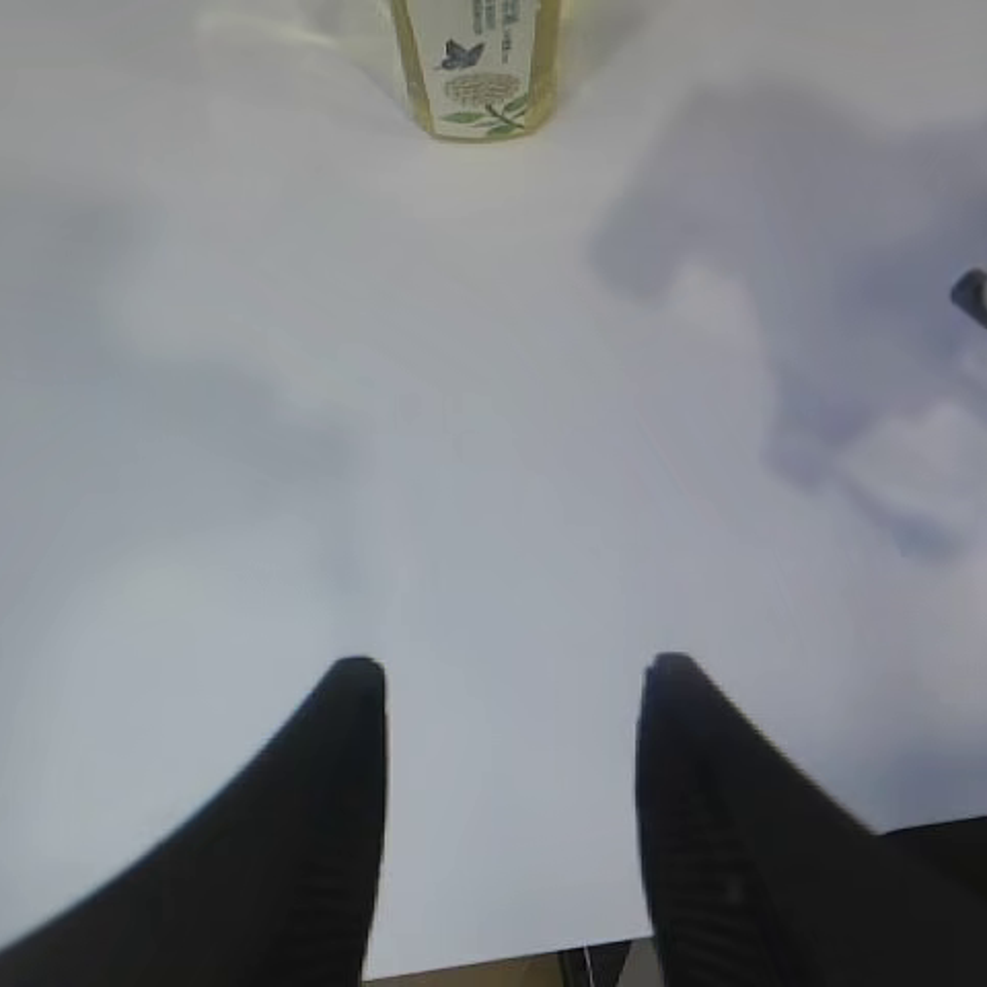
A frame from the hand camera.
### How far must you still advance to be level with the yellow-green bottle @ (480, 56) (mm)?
285 millimeters

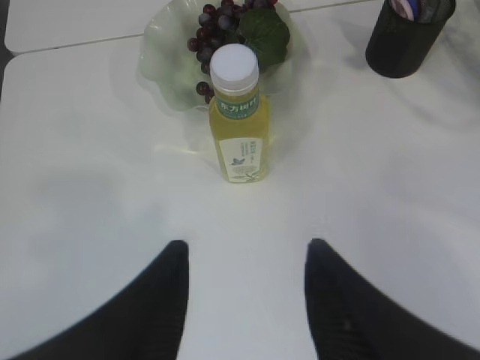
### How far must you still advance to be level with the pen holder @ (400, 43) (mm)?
397 millimeters

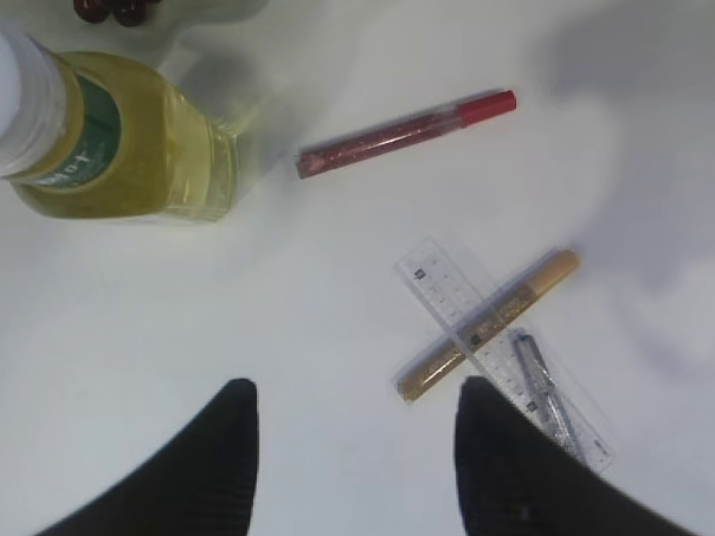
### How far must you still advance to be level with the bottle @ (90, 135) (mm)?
77 millimeters

